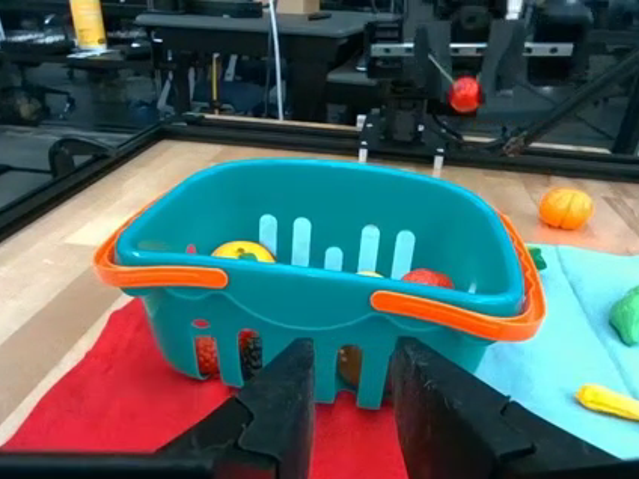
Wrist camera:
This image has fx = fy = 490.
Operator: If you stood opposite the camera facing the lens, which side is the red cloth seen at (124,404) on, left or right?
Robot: right
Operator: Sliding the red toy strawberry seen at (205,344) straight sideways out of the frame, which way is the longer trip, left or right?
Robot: right
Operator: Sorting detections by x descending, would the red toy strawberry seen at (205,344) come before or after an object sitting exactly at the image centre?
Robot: after
